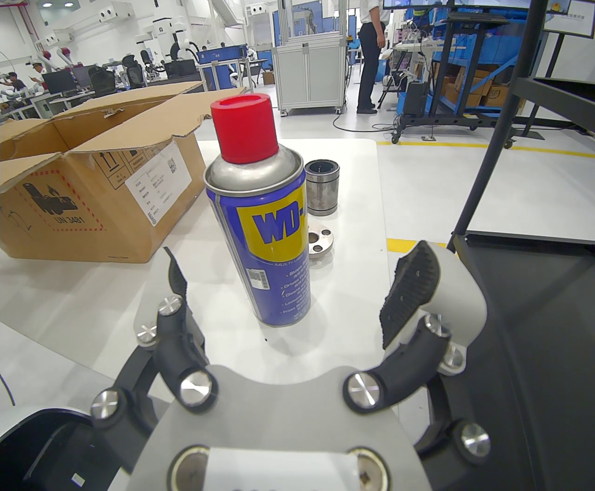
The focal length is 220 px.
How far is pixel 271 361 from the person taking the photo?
0.661 feet

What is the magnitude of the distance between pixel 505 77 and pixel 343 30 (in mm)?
1892

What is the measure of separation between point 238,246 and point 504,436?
18.26 inches

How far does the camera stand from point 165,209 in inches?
13.37

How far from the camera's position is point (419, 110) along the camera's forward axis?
211.0cm

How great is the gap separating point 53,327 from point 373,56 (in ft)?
11.80

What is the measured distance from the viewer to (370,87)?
112.10 inches

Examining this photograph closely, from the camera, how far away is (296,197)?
0.13 meters

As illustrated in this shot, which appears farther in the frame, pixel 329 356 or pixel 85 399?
pixel 85 399

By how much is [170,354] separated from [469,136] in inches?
116.13

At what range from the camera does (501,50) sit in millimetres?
1863

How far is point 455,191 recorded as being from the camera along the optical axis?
56.28 inches

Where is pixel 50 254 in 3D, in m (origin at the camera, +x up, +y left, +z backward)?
(-0.022, 0.364, -0.322)

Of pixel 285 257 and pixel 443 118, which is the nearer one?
pixel 285 257

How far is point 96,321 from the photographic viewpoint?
24.9 cm

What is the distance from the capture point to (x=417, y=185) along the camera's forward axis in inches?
60.33

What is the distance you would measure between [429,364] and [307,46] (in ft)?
12.14

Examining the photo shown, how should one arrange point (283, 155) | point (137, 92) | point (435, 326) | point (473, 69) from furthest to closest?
1. point (473, 69)
2. point (137, 92)
3. point (283, 155)
4. point (435, 326)

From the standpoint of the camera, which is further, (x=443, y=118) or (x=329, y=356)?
(x=443, y=118)

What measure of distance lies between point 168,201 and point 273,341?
10.55 inches

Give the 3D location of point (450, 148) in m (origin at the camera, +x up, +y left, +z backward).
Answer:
(0.830, -1.478, -1.926)

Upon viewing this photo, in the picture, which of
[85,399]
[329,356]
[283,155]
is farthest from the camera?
[85,399]

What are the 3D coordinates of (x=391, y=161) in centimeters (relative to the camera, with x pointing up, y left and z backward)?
(66.4, -87.6, -185.1)
